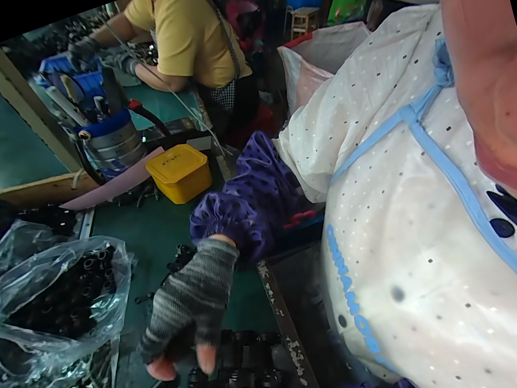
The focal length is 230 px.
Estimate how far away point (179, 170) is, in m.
0.435
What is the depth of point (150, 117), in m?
0.469
